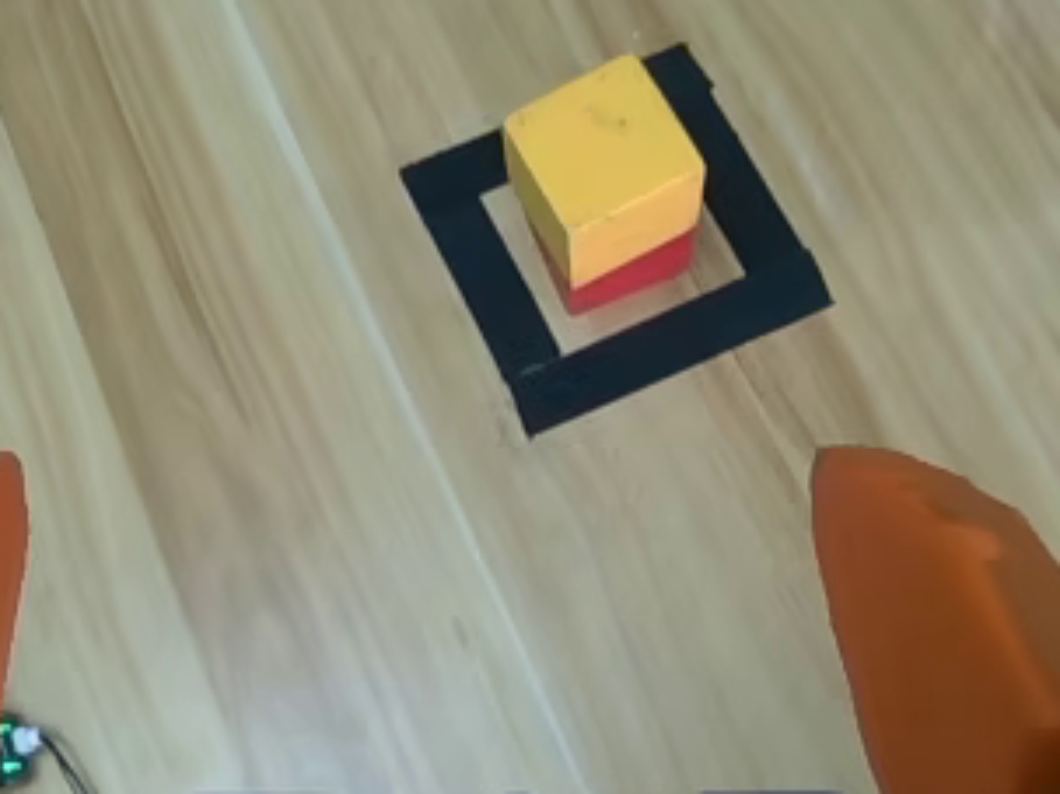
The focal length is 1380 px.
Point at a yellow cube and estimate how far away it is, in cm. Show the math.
Location: (603, 166)
Opposite edges: (561, 88), (646, 249)
Span in pixels = sqrt((646 - 561)**2 + (249 - 88)**2) = 182 px
Physical span ~ 5.0 cm
Depth = focal length * physical span / span in pixels = 1380 * 5.0 / 182 = 37.9 cm
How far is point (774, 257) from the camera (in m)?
0.426
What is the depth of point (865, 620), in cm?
13.4
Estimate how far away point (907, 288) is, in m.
0.416
